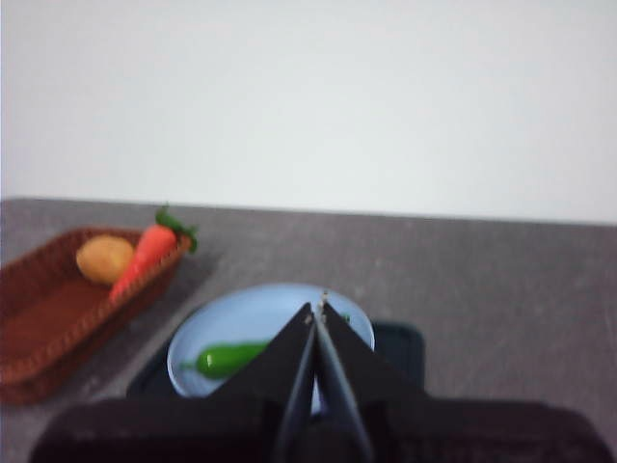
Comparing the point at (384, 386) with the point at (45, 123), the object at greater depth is the point at (45, 123).
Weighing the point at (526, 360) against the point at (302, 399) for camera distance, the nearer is the point at (302, 399).
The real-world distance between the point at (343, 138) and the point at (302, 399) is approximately 67.8 centimeters.
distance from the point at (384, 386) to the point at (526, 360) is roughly 41.0 centimeters
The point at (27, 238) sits 76.1 centimeters from the camera.
